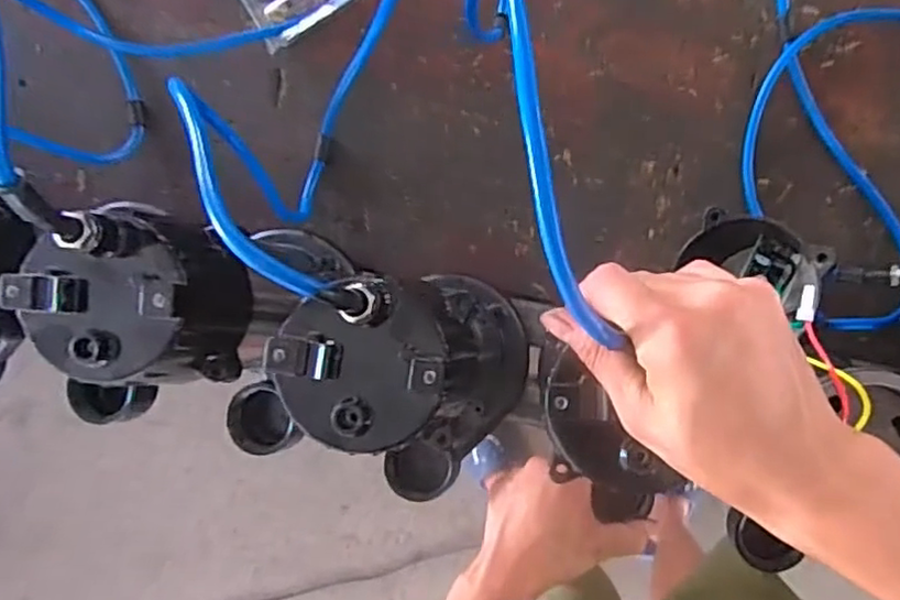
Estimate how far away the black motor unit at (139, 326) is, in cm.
35.3
